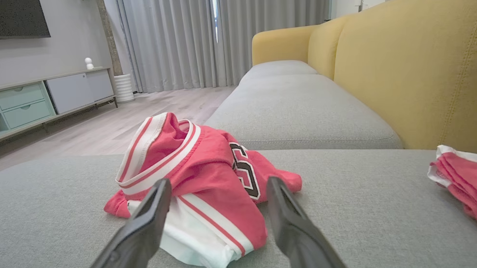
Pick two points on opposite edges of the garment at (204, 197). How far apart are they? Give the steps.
Physical span ≈ 16.3 cm
Opposite edges: (127, 150), (266, 234)
Span in the image = √((266 − 127)² + (234 − 150)²) = 162 px
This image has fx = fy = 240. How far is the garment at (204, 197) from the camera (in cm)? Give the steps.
Depth = focal length × physical span / span in the image = 240 × 16.3 / 162 = 24.1 cm
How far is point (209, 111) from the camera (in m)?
2.35
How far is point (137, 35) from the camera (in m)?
3.62
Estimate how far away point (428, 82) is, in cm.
51.3
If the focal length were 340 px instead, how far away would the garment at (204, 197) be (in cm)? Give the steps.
Depth = focal length × physical span / span in the image = 340 × 16.3 / 162 = 34.2 cm
